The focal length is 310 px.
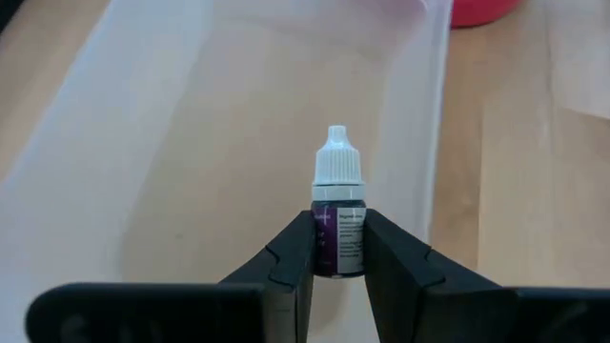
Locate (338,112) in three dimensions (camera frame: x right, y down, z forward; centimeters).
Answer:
(1.9, -3.8, 18.6)

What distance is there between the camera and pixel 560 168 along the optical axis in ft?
0.615

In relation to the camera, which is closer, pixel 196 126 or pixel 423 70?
pixel 196 126

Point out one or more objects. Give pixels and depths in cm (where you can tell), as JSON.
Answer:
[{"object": "bottle", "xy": [339, 256], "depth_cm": 9.3}, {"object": "clear plastic tub", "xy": [219, 143]}, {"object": "white cap", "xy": [339, 159], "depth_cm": 10.1}]

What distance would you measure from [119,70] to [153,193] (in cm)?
8.3

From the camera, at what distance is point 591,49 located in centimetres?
22.2

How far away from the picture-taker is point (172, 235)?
0.154 metres

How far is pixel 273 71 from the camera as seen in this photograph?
0.628 feet

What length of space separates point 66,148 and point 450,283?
19.3 centimetres

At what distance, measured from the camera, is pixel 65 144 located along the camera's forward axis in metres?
0.165

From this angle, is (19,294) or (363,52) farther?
(363,52)

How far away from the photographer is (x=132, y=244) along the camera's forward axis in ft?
0.497

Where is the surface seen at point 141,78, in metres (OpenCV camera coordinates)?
(-0.099, -0.058, 0.182)

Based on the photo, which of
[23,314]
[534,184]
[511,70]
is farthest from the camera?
[511,70]

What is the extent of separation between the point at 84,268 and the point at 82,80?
108 mm

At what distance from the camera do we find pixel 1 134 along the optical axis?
0.163 metres

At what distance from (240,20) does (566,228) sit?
236 mm

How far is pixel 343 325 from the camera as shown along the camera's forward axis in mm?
148
